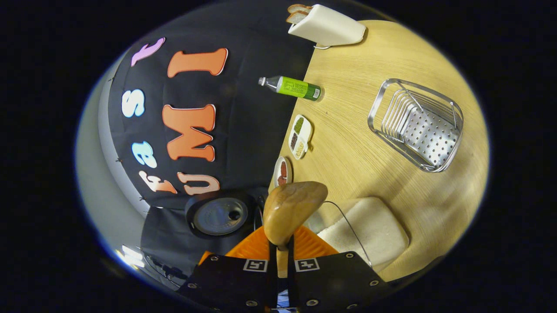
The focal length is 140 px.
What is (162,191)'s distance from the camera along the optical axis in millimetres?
791

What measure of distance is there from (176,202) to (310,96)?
1.259 m

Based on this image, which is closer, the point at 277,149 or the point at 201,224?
the point at 201,224

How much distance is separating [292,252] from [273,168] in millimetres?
813

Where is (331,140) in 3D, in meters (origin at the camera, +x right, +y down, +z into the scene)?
(0.145, -0.062, 0.364)

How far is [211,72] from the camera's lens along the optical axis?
447mm

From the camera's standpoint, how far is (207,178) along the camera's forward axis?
828mm

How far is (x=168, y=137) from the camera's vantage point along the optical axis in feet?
1.921

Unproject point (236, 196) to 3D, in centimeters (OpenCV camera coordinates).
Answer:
(-12.6, 12.2, 38.1)

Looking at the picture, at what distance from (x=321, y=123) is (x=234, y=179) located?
697 millimetres

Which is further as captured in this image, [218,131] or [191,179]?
[191,179]

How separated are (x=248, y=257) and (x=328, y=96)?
0.453m

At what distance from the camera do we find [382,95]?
0.186 metres

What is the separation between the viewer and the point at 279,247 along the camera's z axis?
0.093 meters

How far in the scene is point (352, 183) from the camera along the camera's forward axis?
0.276 meters

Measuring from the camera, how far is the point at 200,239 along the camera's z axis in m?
1.117

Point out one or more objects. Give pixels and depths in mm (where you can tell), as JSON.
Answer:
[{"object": "green bottle", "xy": [294, 87], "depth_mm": 352}, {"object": "wooden spoon", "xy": [294, 208]}, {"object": "small plate", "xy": [282, 171], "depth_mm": 674}, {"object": "metal wire holder", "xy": [417, 126]}, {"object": "wooden table", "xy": [360, 161], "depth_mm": 258}]

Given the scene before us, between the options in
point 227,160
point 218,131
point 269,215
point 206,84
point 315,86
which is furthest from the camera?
point 227,160
